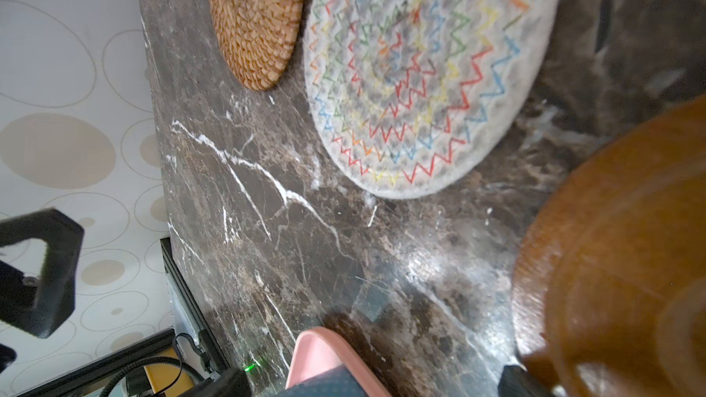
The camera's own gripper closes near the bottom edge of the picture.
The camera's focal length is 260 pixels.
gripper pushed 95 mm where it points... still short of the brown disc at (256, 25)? yes
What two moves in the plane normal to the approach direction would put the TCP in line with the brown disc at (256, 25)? left: 67 mm, up: 119 mm
